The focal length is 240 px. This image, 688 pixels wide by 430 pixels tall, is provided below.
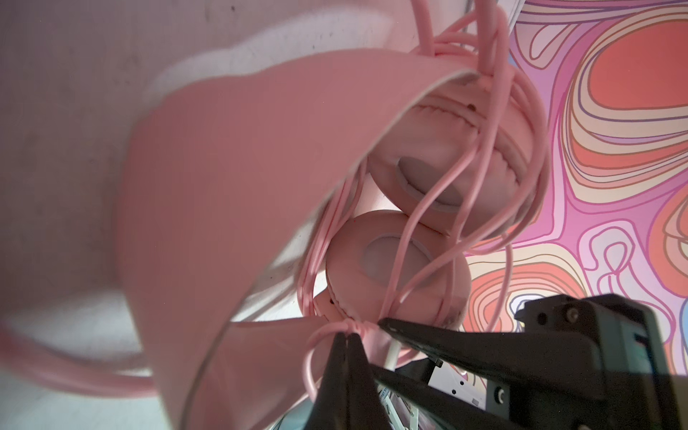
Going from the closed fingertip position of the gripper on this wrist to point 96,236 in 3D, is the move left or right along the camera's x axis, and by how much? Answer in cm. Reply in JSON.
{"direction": "left", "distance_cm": 6.0}

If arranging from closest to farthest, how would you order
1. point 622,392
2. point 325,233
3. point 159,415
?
point 622,392
point 159,415
point 325,233

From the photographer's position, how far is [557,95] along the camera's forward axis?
0.554 m

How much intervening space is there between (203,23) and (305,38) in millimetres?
35

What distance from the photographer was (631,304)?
0.103 metres

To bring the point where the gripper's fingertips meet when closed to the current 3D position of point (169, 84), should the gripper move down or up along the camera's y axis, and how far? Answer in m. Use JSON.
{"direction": "up", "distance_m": 0.079}

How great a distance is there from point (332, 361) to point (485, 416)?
0.062m

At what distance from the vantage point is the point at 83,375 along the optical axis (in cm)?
7.1

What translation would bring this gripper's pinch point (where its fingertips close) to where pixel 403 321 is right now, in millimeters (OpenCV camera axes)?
(28, -3, 19)

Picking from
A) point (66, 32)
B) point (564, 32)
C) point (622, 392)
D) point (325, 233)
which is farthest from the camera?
point (564, 32)

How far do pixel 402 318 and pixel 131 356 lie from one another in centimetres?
11.4

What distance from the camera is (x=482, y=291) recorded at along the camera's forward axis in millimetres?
637

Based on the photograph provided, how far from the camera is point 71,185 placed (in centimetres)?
5.1

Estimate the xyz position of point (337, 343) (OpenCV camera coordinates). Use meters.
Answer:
(-0.003, 0.043, 0.085)

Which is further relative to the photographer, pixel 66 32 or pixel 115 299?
pixel 115 299

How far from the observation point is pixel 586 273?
0.549 m

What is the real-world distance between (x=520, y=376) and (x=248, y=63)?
0.141 m

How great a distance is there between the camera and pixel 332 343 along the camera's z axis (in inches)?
3.66

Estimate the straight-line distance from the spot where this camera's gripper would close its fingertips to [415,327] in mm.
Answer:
36

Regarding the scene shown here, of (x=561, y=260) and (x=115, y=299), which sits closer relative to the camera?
(x=115, y=299)

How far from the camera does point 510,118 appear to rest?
9.5cm

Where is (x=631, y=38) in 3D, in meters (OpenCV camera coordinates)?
(0.581, -0.328, 0.488)

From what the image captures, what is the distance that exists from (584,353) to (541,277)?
25.55 inches

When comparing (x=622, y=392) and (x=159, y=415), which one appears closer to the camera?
(x=622, y=392)

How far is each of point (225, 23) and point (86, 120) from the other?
0.123ft

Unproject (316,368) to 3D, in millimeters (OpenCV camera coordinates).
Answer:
(-9, 46, 75)

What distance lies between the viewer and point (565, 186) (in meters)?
0.557
